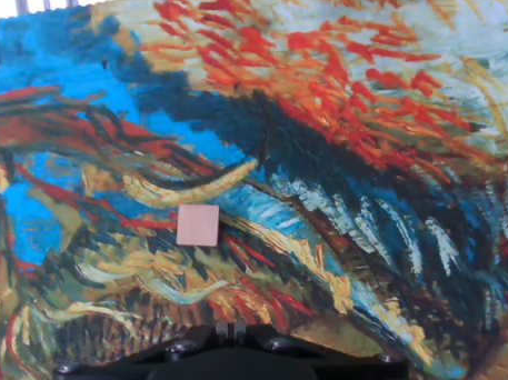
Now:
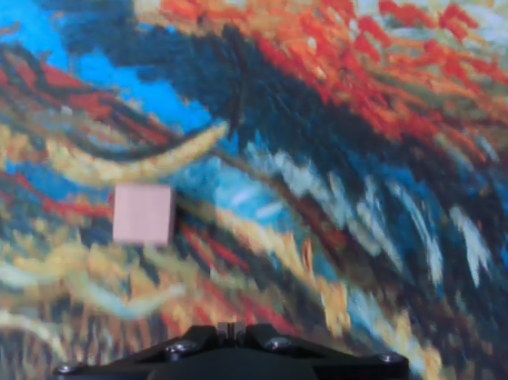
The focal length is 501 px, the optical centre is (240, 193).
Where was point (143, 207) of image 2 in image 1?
[199, 221]
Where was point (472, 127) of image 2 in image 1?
[439, 159]
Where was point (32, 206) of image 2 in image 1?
[112, 223]
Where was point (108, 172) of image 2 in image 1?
[168, 196]
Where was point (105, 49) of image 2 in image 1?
[166, 109]
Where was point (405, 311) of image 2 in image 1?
[394, 297]
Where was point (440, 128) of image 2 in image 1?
[415, 160]
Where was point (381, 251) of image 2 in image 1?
[375, 251]
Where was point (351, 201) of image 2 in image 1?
[351, 215]
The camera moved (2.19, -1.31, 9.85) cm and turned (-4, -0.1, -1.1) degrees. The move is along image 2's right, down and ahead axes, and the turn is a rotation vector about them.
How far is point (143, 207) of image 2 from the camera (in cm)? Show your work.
Same point in image 1: (199, 221)
Lens distortion: small
With the camera's turn undone = (199, 221) rotated by (4, 0.1, 1.1) degrees = (200, 185)
Shift in x = 200 − 143 = 57 px
Pixels from centre = 200 − 240 = -40 px
Depth = (focal length × move right − pixels from centre × move ahead) ÷ shift = (501 × 2.19 − (-40) × 9.85) ÷ 57 = (1097.19 − (-394)) ÷ 57 = 1491.19 ÷ 57 = 26.2 cm
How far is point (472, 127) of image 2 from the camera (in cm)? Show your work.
Same point in image 1: (439, 159)
Lens distortion: small
With the camera's turn undone = (439, 159) rotated by (4, 0.1, 1.1) degrees = (442, 127)
Shift in x = 442 − 472 = -30 px
Pixels from centre = 442 − 240 = 202 px
Depth = (focal length × move right − pixels from centre × move ahead) ÷ shift = (501 × 2.19 − 202 × 9.85) ÷ (-30) = (1097.19 − 1989.7) ÷ (-30) = -892.51 ÷ (-30) = 29.8 cm
